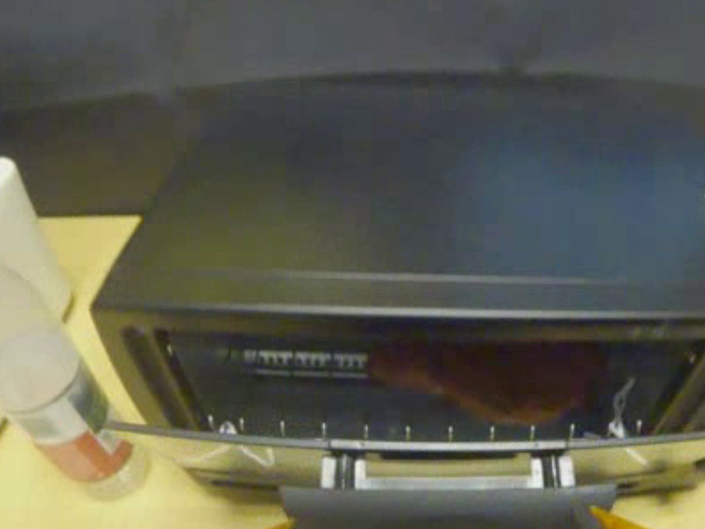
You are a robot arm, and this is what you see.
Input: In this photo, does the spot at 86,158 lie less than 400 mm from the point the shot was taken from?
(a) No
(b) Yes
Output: a
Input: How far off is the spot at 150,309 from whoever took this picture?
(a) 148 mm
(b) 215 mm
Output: b
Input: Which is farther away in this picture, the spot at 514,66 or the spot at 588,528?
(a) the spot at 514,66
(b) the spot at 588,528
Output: a
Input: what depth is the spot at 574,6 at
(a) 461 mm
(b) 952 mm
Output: a
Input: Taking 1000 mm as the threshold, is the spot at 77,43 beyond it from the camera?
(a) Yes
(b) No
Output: b
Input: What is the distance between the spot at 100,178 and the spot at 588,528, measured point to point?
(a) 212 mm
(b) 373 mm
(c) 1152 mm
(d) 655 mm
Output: d
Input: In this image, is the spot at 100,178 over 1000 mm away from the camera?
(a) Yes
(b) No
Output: b
